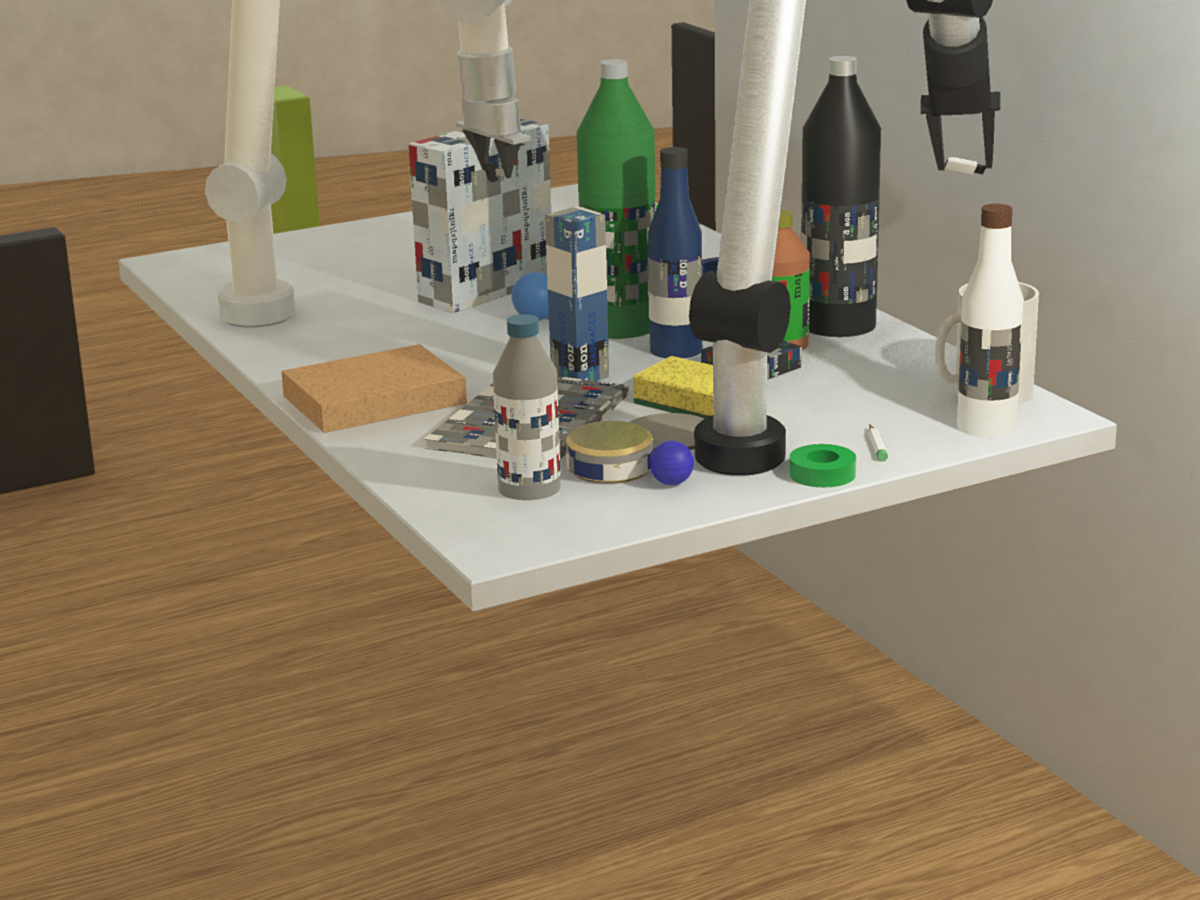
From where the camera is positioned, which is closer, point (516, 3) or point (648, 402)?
point (648, 402)

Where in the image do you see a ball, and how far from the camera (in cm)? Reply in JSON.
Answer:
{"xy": [671, 463], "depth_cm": 203.2}

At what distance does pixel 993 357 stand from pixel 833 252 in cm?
33.8

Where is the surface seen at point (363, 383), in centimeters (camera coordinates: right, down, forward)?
(-25.0, -7.0, 225.0)

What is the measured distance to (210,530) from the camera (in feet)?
11.420

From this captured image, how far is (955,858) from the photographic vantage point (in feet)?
8.365

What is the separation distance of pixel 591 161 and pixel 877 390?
0.414m

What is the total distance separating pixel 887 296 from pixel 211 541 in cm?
122.7

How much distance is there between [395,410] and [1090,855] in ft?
3.310

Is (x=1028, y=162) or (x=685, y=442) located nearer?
(x=685, y=442)

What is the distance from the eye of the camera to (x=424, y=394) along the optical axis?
2.244 meters

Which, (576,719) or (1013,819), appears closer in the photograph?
(1013,819)

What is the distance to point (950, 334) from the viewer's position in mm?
2730

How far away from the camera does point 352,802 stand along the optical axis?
270.0 centimetres

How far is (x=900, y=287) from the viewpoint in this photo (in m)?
2.810

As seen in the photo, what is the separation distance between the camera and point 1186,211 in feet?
7.526

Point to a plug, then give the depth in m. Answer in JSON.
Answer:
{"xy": [964, 166], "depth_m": 2.464}

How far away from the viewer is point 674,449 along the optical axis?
6.680 feet

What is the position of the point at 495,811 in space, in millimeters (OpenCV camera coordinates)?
(-131, 453, 2672)
